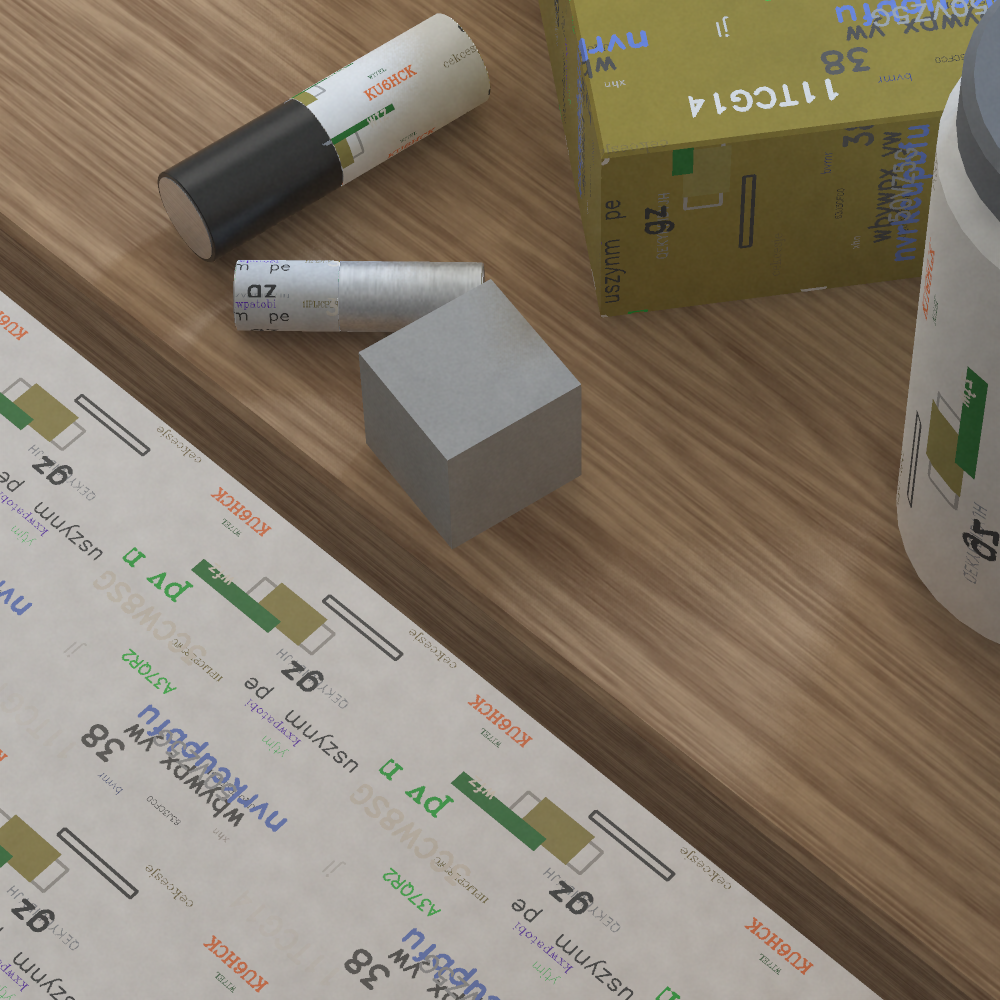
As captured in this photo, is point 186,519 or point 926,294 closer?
point 926,294

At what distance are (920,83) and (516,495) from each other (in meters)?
0.112

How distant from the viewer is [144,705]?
5.454 ft

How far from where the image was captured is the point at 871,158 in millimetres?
772

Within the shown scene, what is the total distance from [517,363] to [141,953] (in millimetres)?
876

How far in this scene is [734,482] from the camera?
78.1 cm

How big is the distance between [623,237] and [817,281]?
0.151 feet

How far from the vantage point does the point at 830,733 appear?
748mm

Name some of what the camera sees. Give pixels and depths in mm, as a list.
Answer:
- battery (345,293): 792 mm

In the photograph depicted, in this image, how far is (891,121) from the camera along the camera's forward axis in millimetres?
764

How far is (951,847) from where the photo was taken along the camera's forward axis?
0.734 meters

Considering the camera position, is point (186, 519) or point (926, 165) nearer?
point (926, 165)

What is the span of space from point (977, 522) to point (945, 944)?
0.077 metres

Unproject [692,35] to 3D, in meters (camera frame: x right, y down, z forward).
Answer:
(0.038, -0.091, 0.776)

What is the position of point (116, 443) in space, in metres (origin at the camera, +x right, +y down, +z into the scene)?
(-0.168, -0.025, 1.737)

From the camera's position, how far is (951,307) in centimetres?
68.9

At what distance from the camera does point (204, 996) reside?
158.6cm

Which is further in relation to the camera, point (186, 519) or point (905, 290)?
point (186, 519)
